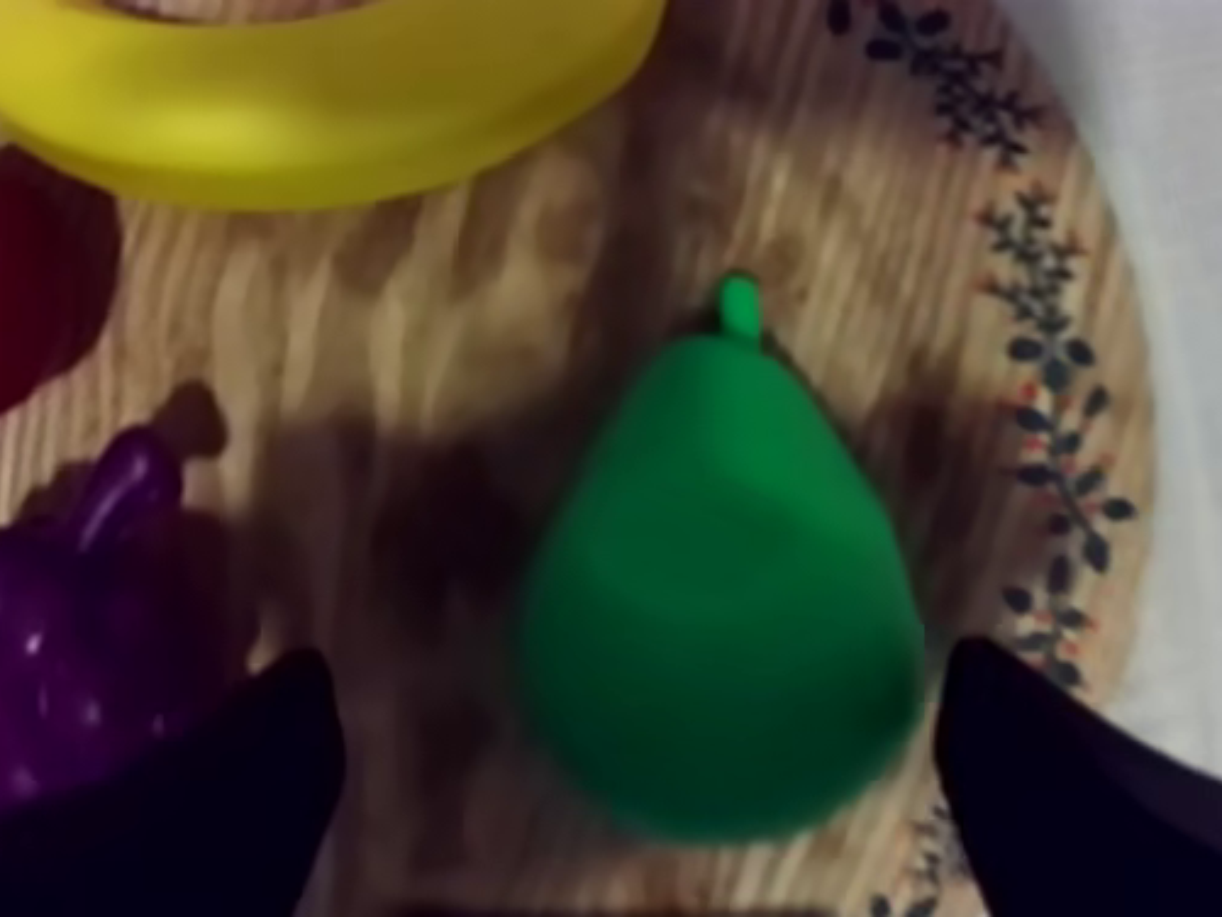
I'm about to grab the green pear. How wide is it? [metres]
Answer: A gripper closing on the green pear needs an opening of about 0.061 meters.
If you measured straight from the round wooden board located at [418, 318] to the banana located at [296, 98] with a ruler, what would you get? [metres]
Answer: The 3D distance between the round wooden board and the banana comes to 0.049 meters.
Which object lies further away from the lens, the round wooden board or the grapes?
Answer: Between the grapes and the round wooden board, the one that lies farther from the camera is the round wooden board.
